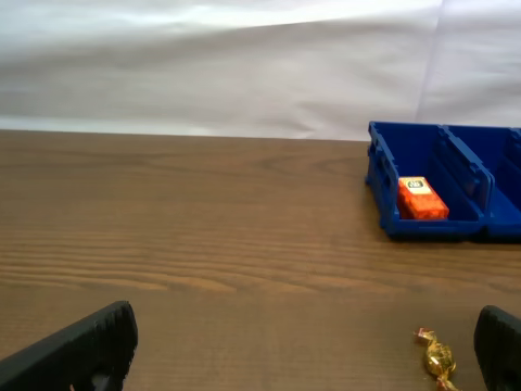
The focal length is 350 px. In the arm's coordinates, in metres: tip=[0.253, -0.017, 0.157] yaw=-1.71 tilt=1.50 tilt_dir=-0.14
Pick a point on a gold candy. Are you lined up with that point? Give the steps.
Gold candy: at (435, 356)
Spot straight below the gripper: below the picture
Error right in the picture ~ 0.104 m
Error up in the picture ~ 0.104 m
Picture right, in the arm's axes = (cos(yaw), sin(yaw)) = (cos(-1.71), sin(-1.71)) = (-0.139, -0.990)
Picture up, in the arm's axes = (-sin(yaw), cos(yaw)) = (0.990, -0.139)
Move = error right * picture right + error up * picture up = 0.104 * (-0.139, -0.990) + 0.104 * (0.990, -0.139) = (0.089, -0.117) m
Target = tip + move = (0.253, -0.017) + (0.089, -0.117) = (0.342, -0.134) m
Distance to move = sqrt(0.089**2 + (-0.117)**2) = 0.147 m
Lined up (within 0.02 m)? 0.147 >= 0.02, so no
